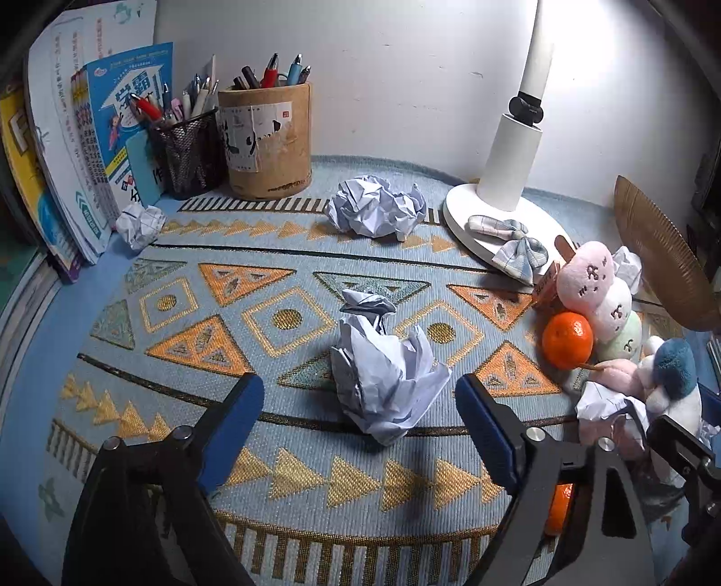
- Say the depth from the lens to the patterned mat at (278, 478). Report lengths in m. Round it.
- 0.11 metres
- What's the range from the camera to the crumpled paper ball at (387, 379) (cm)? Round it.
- 10 centimetres
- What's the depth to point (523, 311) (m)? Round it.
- 0.19 metres
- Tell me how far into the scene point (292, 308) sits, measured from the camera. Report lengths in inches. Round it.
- 7 inches
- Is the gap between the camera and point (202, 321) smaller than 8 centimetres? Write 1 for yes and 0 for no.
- 0
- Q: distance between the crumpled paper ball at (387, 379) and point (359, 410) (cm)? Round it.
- 2 centimetres
